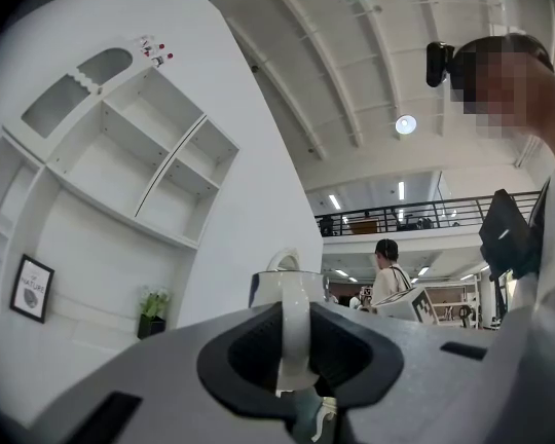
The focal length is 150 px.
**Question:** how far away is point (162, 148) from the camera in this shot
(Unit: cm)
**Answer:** 56.5 cm

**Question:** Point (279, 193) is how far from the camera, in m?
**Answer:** 1.611 m

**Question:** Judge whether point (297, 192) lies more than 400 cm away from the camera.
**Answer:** no

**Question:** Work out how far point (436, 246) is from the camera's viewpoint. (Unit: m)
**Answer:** 2.665 m

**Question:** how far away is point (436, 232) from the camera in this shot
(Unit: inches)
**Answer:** 108.0 in

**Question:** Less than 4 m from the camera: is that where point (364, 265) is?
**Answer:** no

